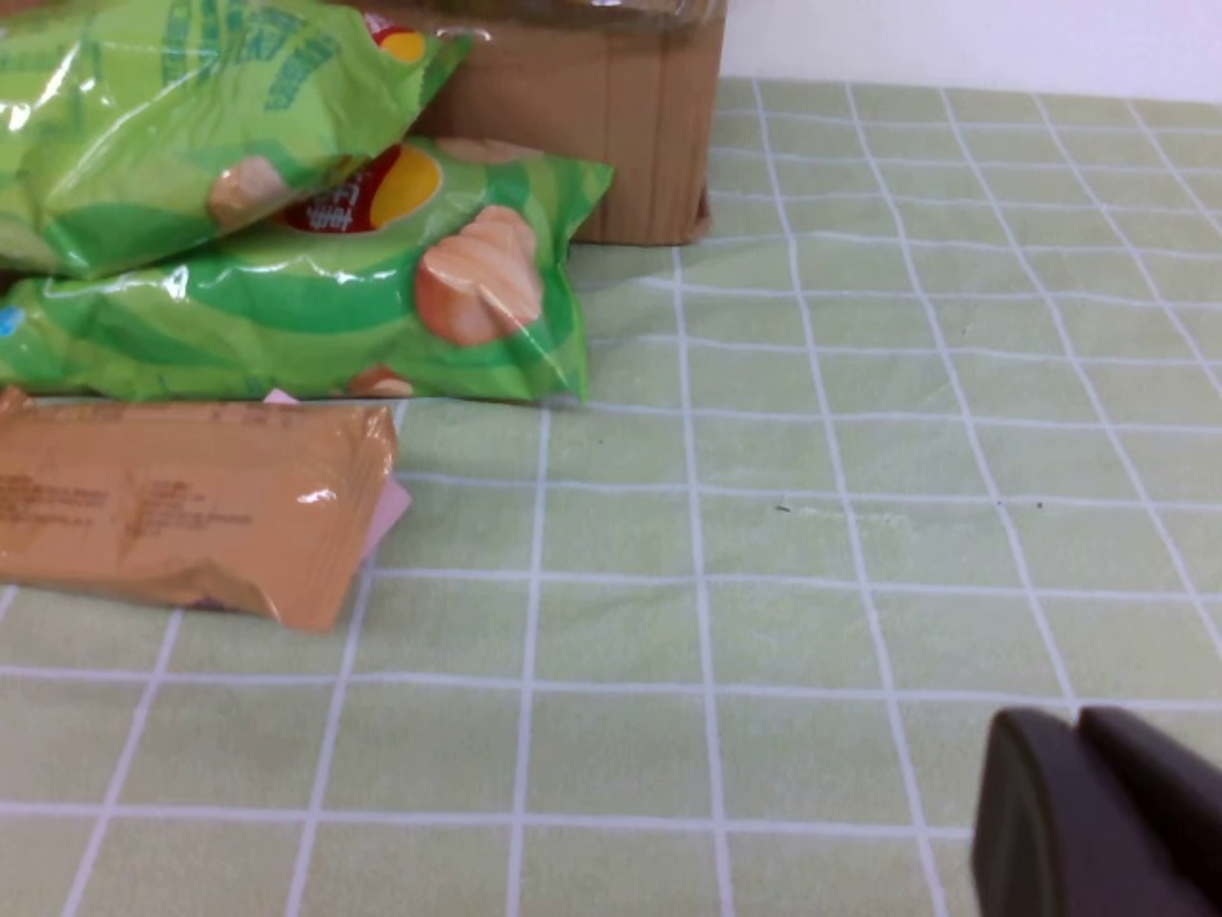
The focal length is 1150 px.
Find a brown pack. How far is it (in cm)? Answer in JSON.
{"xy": [182, 505], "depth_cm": 28.9}
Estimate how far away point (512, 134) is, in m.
0.436
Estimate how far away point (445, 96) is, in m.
0.424
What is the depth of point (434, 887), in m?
0.262
